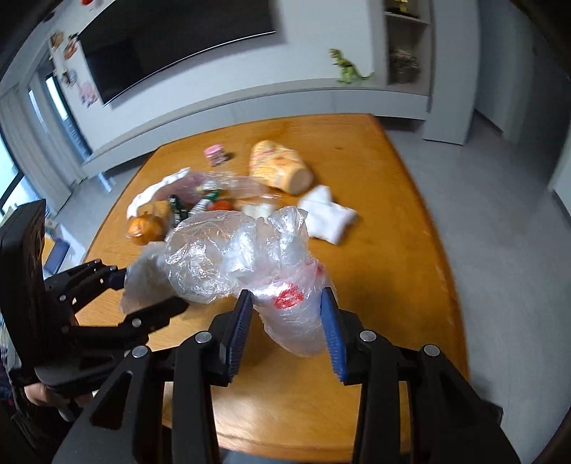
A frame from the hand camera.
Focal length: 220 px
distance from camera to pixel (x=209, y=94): 1.293 m
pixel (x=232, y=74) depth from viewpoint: 1.174 m
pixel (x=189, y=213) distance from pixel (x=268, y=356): 0.251 m
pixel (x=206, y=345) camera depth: 0.071 m
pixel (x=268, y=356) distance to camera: 0.215 m
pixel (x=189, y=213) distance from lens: 0.334 m
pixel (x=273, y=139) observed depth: 0.499 m
